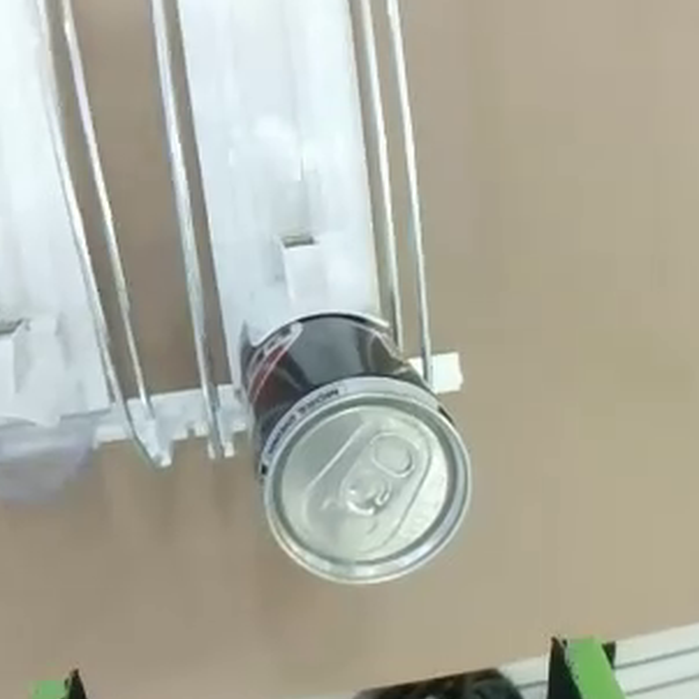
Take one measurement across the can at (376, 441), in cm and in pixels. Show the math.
Physical size ≈ 5.1 cm
Endpoints: (255, 468), (452, 425)
Size in pixels = √((452 − 255)² + (468 − 425)²) = 202 px
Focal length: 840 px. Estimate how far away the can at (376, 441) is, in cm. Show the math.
Depth = focal length × physical size / size in pixels = 840 × 5.1 / 202 = 21.2 cm
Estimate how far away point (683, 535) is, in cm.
41.0
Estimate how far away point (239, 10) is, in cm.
29.2
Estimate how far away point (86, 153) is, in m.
0.31
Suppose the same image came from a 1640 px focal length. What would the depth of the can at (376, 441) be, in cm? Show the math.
Depth = focal length × physical size / size in pixels = 1640 × 5.1 / 202 = 41.4 cm
